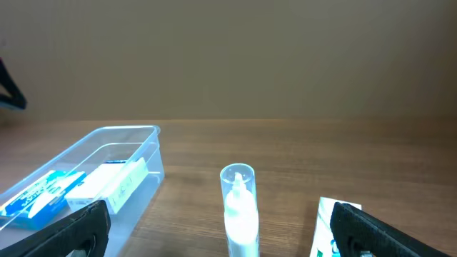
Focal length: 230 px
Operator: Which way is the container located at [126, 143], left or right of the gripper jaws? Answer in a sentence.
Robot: Relative to my fingers, the container located at [126, 143] is on my left.
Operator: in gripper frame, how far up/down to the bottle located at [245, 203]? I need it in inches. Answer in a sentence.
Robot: In gripper coordinates, the vertical correction needed to align with the bottle located at [245, 203] is 2.6 in down.
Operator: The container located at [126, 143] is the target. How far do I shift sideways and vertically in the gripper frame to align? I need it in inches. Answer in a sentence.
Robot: The in-plane displacement from the gripper axis to the container located at [126, 143] amounts to 7.3 in left and 5.1 in down.
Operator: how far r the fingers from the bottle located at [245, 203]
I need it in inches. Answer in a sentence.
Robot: From the fingertips, the distance to the bottle located at [245, 203] comes to 4.0 in.
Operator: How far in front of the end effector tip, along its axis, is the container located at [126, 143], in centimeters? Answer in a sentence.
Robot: The fingertips would draw even with the container located at [126, 143] after a forward move of 29.6 cm.
